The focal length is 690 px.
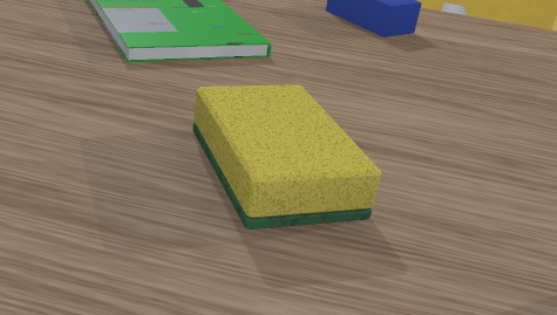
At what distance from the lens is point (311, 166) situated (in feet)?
1.110

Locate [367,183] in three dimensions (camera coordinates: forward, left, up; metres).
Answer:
(0.346, -0.044, -0.013)

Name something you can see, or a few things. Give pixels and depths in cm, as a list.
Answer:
- block (373,7): 63.5 cm
- sponge (283,157): 34.2 cm
- book (172,21): 55.4 cm

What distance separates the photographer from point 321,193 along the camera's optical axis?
33.9 centimetres

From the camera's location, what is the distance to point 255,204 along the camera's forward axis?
32.8 centimetres

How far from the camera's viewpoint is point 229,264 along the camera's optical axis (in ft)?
1.016

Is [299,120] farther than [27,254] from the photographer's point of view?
Yes

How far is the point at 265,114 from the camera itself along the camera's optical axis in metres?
0.383

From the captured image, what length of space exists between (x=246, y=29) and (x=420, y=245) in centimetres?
27.8

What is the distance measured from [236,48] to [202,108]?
0.491 feet

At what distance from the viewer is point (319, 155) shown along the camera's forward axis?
0.350 metres

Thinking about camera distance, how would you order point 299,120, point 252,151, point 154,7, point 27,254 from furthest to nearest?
point 154,7 > point 299,120 > point 252,151 > point 27,254

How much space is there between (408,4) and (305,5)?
0.109m

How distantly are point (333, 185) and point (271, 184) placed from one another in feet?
0.109

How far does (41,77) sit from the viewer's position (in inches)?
17.76

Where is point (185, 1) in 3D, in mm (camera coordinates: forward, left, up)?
(607, 83, 140)

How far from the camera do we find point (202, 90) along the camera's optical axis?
0.399 meters

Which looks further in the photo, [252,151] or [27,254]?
[252,151]
